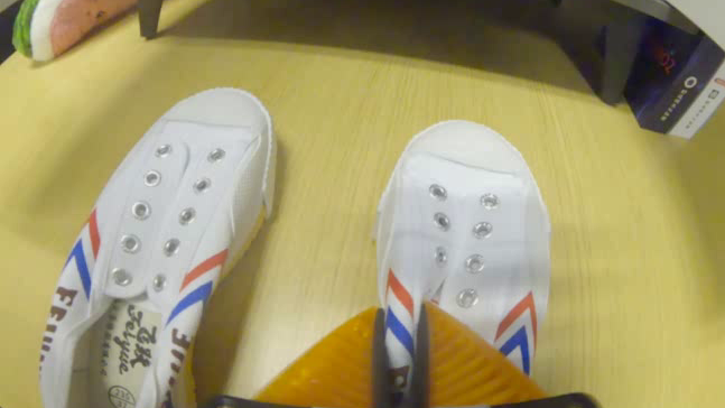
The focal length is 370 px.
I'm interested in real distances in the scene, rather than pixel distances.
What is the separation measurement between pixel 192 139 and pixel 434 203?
12.1 cm

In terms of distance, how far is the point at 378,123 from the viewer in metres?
0.229

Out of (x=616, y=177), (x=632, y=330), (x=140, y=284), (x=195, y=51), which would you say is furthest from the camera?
(x=195, y=51)

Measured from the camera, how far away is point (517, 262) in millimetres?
146

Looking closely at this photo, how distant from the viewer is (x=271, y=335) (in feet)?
0.507

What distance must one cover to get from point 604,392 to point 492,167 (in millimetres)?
154

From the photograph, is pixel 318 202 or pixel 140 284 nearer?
pixel 140 284

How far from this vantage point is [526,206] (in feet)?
0.521

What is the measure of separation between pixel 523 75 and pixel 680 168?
0.174 meters

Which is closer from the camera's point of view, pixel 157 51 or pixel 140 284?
pixel 140 284

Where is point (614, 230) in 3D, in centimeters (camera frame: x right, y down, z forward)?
(15.9, 2.3, 18.8)

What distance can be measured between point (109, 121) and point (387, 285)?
0.799 ft

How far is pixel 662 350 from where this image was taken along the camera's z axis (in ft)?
0.466

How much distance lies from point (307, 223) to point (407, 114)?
0.362 ft

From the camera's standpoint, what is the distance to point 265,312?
16.1 cm

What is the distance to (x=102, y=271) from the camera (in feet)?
0.380

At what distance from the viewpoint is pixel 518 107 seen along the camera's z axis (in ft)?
0.808

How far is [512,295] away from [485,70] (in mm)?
221

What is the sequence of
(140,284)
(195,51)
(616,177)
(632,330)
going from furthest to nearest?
1. (195,51)
2. (616,177)
3. (632,330)
4. (140,284)

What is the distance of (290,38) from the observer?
283 mm

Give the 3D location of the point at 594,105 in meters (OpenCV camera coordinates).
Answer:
(0.202, -0.093, 0.256)

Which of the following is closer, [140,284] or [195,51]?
[140,284]

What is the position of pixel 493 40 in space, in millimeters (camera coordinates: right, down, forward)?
(127, -179, 300)
